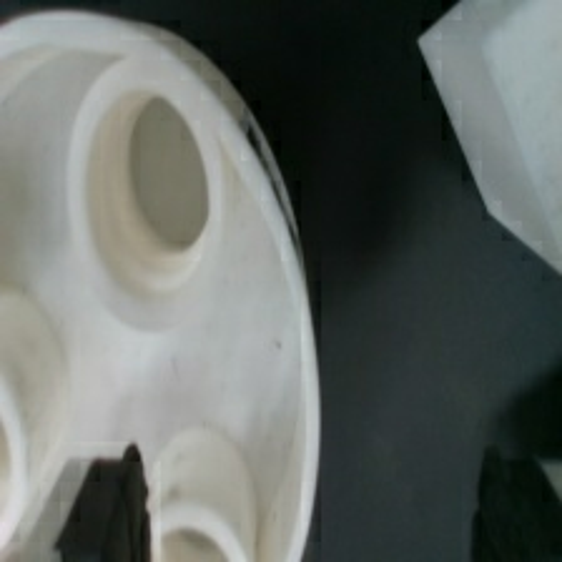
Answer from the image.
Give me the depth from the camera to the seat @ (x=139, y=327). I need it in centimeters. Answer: approx. 9 centimeters
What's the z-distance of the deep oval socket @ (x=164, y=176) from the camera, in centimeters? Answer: approx. 11 centimeters
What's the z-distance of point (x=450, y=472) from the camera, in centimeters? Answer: approx. 13 centimeters
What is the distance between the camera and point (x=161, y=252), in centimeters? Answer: approx. 10 centimeters
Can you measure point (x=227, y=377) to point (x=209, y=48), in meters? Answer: approx. 0.05 meters
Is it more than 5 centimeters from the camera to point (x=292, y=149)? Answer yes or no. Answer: yes
